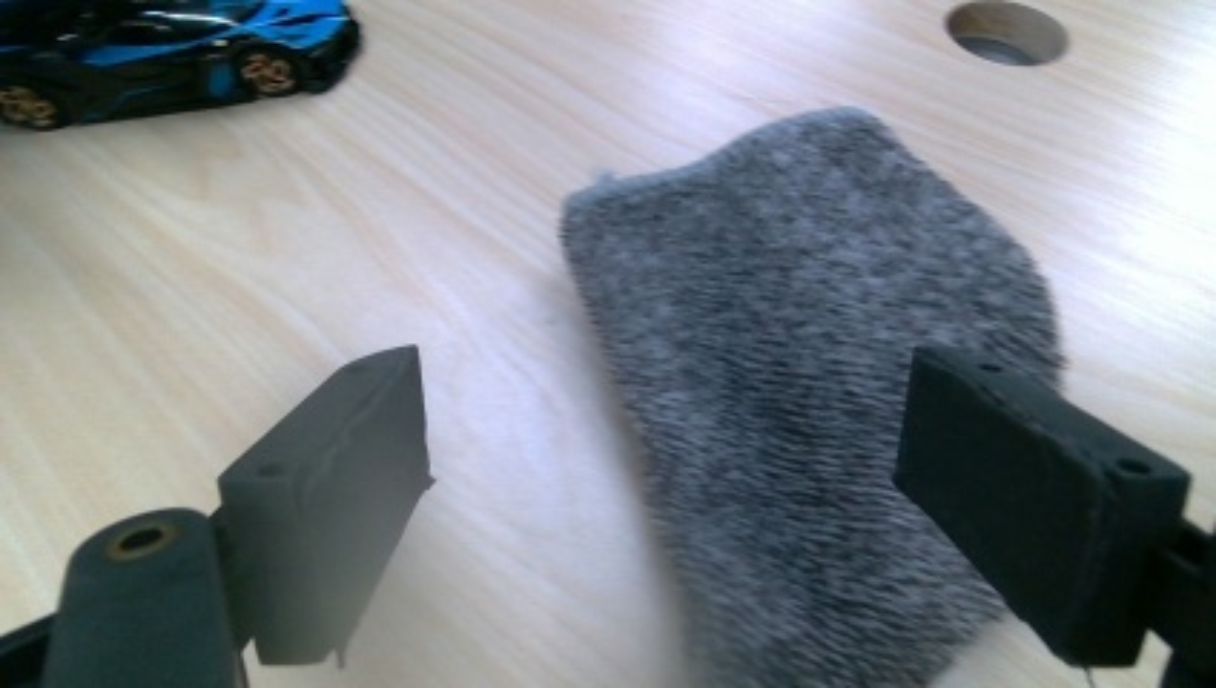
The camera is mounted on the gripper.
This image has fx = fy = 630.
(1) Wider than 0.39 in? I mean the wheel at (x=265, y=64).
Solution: yes
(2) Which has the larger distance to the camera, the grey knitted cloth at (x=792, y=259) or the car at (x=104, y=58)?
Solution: the car
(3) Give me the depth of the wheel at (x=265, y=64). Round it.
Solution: 10 in
